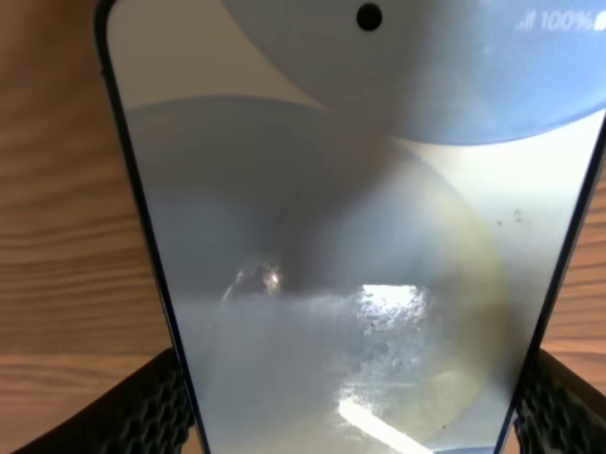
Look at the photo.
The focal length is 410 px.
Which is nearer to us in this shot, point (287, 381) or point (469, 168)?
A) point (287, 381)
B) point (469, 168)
B
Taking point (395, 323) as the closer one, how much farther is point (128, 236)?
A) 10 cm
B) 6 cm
B
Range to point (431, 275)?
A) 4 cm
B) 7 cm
B
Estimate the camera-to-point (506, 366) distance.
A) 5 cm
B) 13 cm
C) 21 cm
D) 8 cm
D
